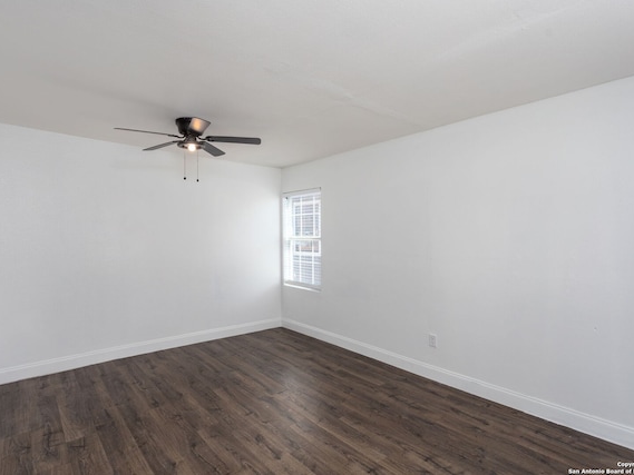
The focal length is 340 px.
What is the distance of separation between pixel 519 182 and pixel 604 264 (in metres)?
0.81

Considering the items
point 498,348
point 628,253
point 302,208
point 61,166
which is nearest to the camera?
point 628,253

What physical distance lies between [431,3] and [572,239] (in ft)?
6.48

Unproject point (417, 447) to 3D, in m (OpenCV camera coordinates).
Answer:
(0.66, 1.38, 2.25)

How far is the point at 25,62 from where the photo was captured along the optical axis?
201cm

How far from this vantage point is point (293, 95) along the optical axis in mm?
2519

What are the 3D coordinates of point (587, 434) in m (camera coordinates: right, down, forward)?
(1.88, 1.37, 2.42)

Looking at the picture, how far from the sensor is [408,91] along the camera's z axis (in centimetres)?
250

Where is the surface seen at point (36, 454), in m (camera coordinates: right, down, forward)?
(-1.82, 1.41, 2.15)

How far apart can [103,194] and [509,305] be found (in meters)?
4.18

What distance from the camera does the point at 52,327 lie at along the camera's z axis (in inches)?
134

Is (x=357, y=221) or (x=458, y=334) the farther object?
(x=357, y=221)

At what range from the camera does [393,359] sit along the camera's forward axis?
12.0ft

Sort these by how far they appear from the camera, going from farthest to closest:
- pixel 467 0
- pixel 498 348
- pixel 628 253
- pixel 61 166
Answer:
pixel 61 166, pixel 498 348, pixel 628 253, pixel 467 0

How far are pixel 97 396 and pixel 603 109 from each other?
4.55 m

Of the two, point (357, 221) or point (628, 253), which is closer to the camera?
point (628, 253)

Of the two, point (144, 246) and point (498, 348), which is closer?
point (498, 348)

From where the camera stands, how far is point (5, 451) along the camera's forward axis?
218 cm

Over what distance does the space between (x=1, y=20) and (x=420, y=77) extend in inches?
91.3

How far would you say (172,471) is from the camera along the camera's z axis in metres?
2.00

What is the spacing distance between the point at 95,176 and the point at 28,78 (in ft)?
5.17

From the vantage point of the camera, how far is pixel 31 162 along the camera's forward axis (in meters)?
3.29

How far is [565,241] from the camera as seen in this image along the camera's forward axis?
2.56 m
